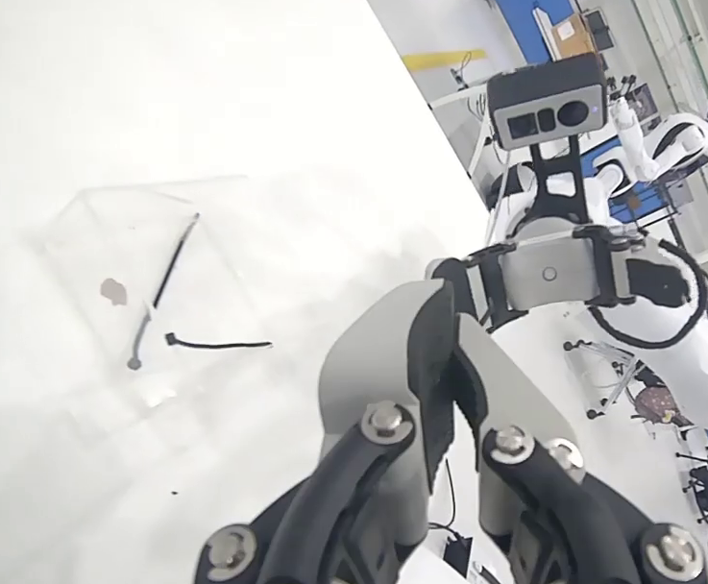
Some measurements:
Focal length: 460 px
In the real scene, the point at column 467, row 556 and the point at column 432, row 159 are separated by 105.4 centimetres, point to point.
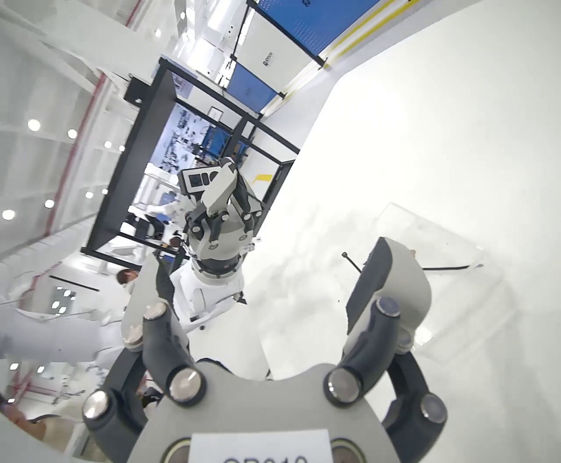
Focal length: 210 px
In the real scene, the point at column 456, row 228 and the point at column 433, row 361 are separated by 11.1 centimetres, point to point.
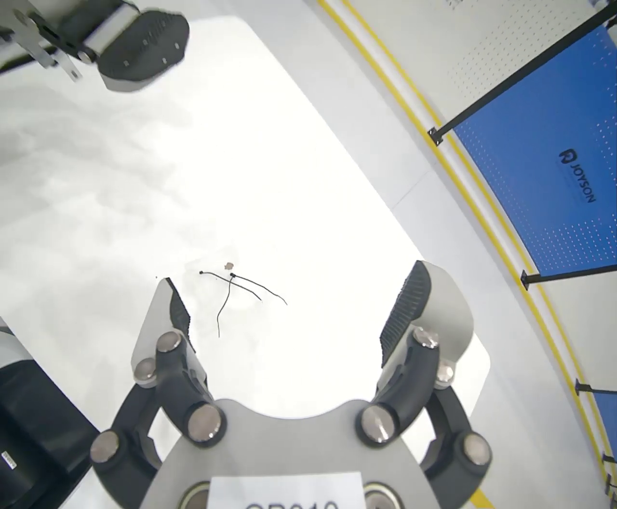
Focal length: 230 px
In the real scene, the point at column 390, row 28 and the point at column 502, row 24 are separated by 64.5 centimetres, point to point.
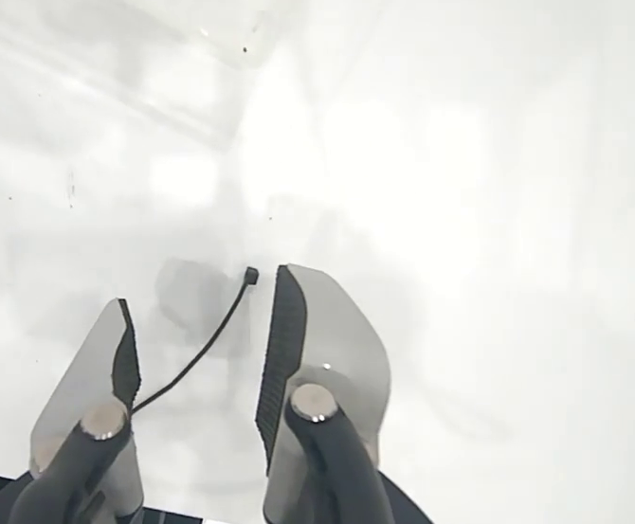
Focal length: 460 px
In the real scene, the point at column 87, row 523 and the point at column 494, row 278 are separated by 14.0 centimetres, point to point.
